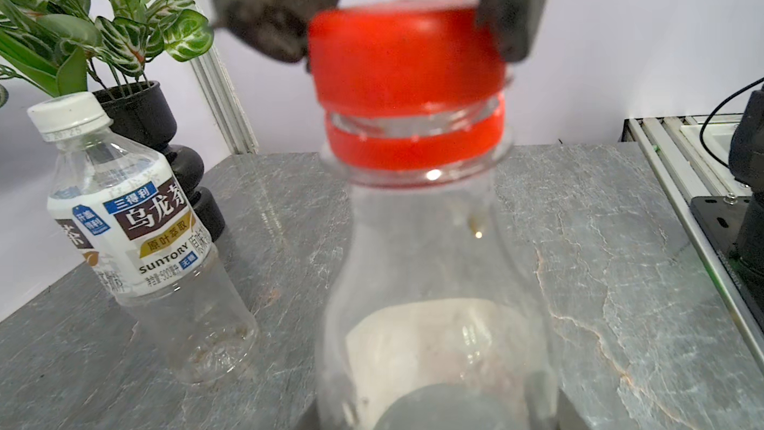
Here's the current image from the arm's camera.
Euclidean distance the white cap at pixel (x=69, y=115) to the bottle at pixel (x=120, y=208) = 5.2 cm
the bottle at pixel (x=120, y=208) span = 21.4 cm
